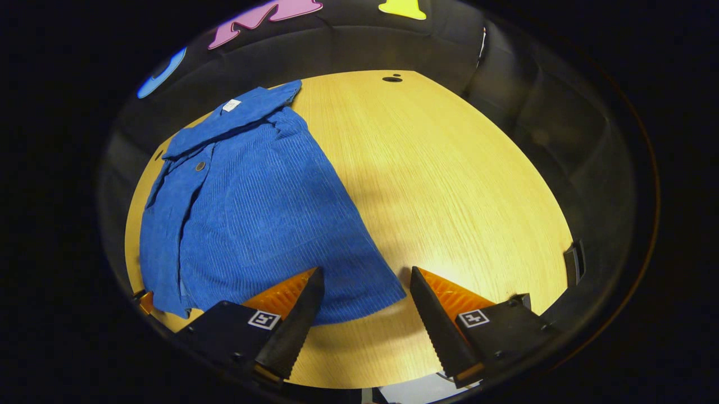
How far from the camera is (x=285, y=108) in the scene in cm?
26.8

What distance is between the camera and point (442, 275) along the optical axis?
0.131 metres

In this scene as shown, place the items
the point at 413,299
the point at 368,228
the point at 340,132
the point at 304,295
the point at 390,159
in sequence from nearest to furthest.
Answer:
the point at 304,295
the point at 413,299
the point at 368,228
the point at 390,159
the point at 340,132

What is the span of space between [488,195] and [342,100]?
32.1cm

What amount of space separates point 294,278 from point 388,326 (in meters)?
0.086

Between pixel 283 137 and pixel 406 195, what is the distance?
19.8 cm

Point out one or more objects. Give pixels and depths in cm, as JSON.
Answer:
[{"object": "jacket", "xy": [253, 207], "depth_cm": 16.5}]

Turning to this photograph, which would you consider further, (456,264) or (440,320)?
(456,264)

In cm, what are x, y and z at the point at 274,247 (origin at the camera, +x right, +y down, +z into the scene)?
(-7.8, 4.2, 14.6)

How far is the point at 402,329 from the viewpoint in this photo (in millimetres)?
110

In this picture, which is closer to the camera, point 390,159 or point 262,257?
point 262,257

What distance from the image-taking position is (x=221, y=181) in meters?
0.183

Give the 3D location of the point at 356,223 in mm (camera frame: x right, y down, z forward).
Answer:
(-4, 17, 159)

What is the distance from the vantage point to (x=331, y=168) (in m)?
0.192

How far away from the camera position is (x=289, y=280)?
11.0cm

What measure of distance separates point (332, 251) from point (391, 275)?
53 millimetres

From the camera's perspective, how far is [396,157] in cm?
20.2

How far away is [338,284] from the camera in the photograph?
0.424ft
